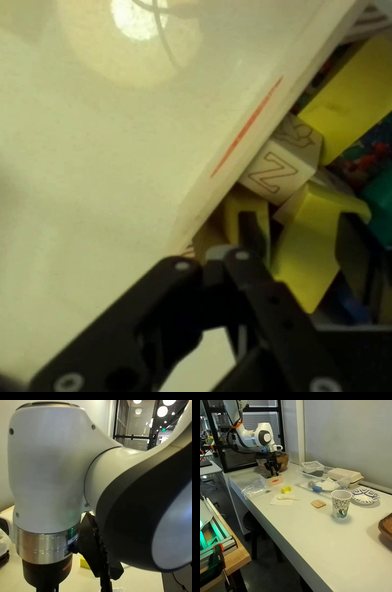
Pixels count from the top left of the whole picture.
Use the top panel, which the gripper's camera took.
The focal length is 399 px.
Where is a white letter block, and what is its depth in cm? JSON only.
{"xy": [278, 169], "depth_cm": 16.7}
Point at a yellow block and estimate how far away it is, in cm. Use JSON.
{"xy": [316, 239], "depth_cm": 17.1}
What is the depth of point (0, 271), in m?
0.252
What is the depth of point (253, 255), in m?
0.126
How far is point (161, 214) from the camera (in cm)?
23.1
